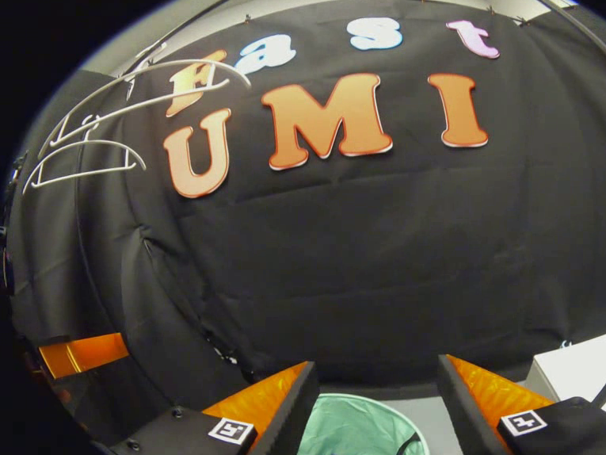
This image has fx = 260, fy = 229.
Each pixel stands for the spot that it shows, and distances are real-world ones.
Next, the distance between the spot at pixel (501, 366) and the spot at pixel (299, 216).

I'd say 1.086 m.

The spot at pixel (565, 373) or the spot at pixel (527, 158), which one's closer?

The closer one is the spot at pixel (565, 373).

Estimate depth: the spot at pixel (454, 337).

Roughly 0.725 m from the viewpoint.

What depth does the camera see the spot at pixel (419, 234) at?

About 0.724 m from the camera.

